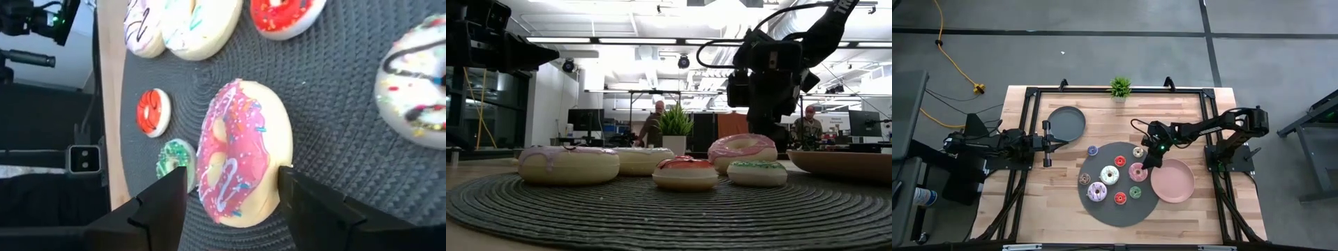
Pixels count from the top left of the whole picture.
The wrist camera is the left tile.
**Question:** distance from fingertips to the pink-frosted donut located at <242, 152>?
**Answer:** Around 1.2 centimeters.

